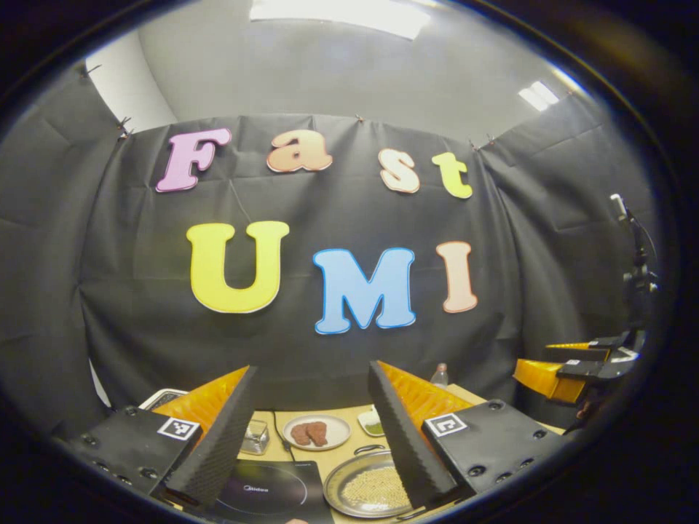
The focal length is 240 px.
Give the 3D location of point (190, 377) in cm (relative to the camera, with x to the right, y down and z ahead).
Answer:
(-53.9, 47.4, 58.3)

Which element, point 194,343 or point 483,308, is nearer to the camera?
point 194,343

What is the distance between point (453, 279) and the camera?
899 mm

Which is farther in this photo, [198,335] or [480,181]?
[480,181]

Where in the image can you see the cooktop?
(267, 499)

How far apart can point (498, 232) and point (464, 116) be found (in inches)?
89.32

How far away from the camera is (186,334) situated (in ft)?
1.969

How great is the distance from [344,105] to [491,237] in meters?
2.297

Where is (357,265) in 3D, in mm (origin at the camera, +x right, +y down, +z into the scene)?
(29, 13, 799)

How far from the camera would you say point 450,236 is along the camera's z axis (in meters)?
0.953

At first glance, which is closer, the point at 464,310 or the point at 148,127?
the point at 464,310

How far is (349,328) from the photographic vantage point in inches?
29.66

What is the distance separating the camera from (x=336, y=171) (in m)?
0.875

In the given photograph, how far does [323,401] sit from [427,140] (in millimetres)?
1526

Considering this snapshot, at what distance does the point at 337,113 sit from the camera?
2206 mm

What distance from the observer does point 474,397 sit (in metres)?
0.704

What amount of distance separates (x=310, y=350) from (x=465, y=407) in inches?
27.86

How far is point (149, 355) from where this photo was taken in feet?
1.777
